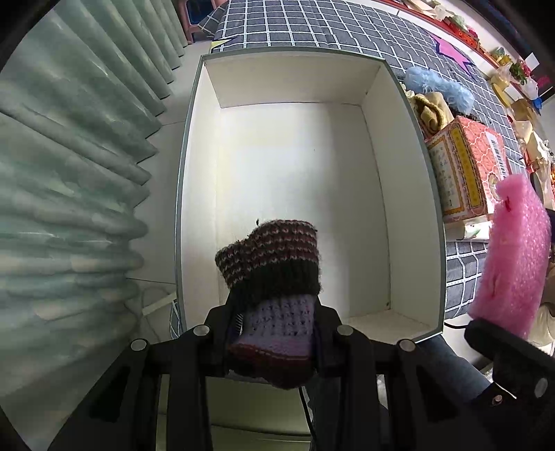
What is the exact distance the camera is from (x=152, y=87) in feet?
2.38

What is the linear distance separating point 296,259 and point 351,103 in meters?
0.27

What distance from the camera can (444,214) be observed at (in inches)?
5.27

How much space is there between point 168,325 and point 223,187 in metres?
0.80

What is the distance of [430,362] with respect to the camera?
0.05 meters

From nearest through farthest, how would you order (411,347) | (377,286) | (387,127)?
(411,347), (387,127), (377,286)

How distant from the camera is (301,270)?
0.09m

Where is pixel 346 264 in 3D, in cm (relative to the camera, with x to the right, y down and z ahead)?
(8.2, 3.2, 22.7)

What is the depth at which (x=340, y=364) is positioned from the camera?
62 millimetres

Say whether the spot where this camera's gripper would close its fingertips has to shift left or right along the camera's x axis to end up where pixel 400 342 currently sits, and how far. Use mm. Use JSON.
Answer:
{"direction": "right", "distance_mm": 49}

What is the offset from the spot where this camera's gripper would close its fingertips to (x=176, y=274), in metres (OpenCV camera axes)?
(-0.064, -0.009, 0.002)

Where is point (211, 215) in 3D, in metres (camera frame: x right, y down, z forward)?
(-0.064, -0.022, 0.217)

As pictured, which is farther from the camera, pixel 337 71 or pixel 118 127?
pixel 118 127

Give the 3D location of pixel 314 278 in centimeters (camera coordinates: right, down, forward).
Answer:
(1.9, 1.8, 9.1)

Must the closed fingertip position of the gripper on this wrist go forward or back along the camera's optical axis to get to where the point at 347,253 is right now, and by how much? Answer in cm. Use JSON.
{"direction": "forward", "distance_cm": 9.7}

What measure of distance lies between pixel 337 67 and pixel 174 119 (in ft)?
3.11

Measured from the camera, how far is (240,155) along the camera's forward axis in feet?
0.79

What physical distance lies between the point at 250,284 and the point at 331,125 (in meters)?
0.24

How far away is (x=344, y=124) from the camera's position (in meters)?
0.24

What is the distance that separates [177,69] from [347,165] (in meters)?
1.29

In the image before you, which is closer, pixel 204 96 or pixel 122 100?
pixel 204 96

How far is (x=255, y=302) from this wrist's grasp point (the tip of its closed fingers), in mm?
49

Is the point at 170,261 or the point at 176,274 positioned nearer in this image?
the point at 176,274

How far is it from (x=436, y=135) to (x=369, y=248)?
0.14 metres

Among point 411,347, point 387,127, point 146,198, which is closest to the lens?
point 411,347

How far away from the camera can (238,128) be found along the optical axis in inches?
9.60

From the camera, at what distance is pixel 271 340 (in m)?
0.07
